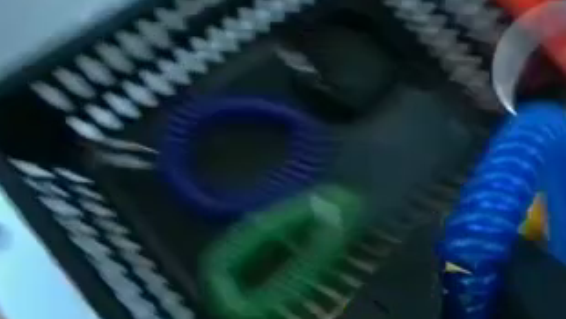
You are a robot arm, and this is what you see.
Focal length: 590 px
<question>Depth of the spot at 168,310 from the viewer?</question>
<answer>~193 millimetres.</answer>
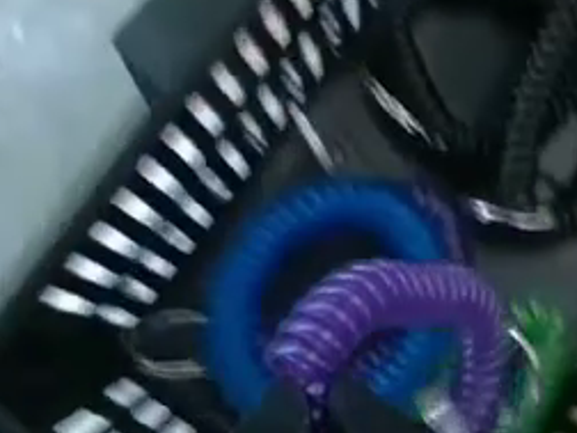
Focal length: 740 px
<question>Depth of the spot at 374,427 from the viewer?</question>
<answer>~85 millimetres.</answer>
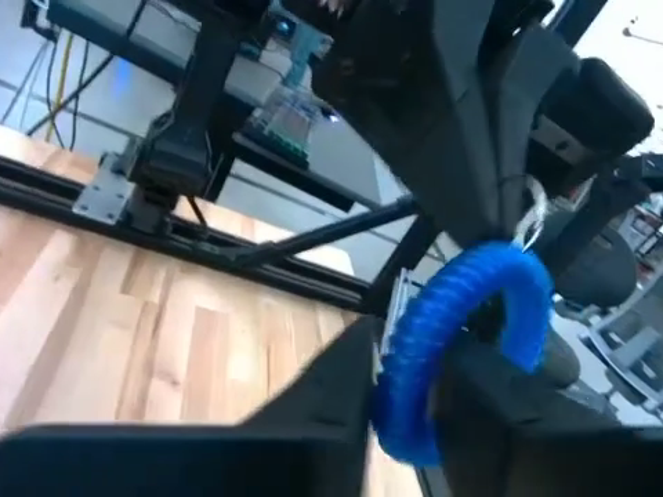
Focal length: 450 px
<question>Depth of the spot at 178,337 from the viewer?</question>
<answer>~512 millimetres.</answer>
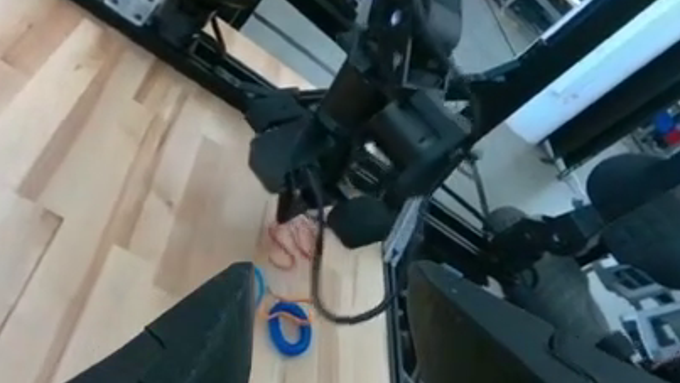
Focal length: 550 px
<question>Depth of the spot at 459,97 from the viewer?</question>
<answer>~677 millimetres.</answer>
